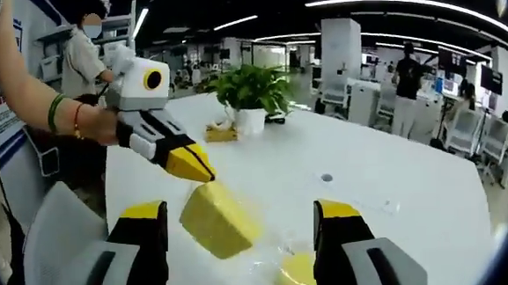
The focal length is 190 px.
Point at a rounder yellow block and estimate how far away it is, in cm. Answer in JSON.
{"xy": [298, 266], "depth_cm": 22.3}
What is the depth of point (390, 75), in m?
3.781
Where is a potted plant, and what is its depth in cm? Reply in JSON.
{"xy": [257, 91], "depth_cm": 76.9}
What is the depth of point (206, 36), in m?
5.741
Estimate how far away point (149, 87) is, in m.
0.208
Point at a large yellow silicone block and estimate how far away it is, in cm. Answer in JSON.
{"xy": [212, 216], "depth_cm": 17.1}
